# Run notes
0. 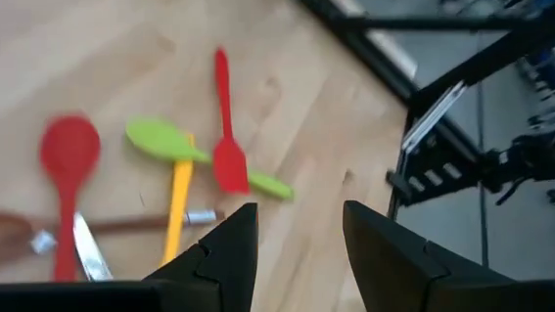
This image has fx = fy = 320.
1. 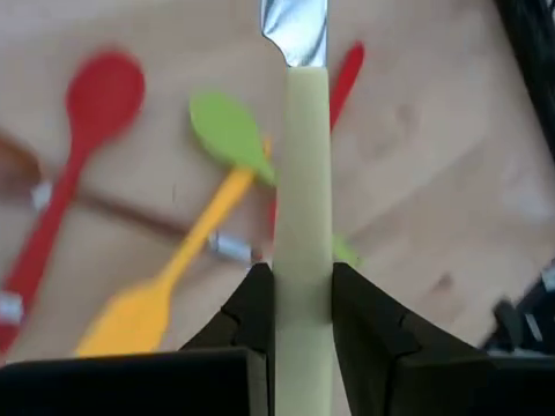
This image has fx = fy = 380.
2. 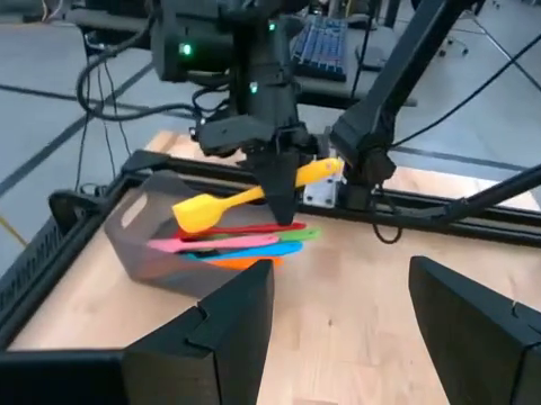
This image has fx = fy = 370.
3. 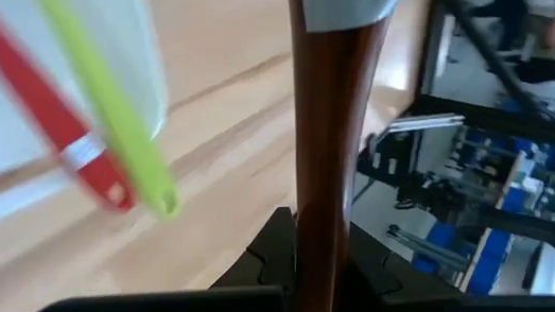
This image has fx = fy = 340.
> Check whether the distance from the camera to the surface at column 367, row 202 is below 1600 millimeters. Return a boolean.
False
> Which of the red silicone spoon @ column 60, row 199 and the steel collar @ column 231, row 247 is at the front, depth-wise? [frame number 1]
The red silicone spoon.
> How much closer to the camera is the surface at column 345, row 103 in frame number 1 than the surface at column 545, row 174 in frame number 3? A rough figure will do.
4110 millimeters.
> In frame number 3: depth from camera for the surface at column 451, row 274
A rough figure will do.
3346 millimeters.
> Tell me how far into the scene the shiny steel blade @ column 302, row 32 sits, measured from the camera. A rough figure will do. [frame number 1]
119 millimeters.
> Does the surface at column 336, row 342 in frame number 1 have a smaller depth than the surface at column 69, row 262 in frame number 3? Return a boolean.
True
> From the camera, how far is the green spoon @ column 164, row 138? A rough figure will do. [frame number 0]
298 millimeters.
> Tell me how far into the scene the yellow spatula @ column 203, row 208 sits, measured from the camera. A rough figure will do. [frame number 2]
417 millimeters.
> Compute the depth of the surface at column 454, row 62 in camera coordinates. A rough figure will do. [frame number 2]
3581 millimeters.
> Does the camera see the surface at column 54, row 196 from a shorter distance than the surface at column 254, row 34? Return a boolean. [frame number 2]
False
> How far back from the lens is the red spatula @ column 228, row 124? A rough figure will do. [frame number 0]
351 millimeters.
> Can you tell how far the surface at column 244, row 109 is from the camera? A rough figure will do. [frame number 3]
334 millimeters.
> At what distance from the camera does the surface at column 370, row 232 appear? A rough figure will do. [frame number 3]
3428 millimeters.
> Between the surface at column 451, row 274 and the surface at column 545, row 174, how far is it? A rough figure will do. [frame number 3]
2286 millimeters.
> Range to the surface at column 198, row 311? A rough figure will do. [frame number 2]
73 millimeters.
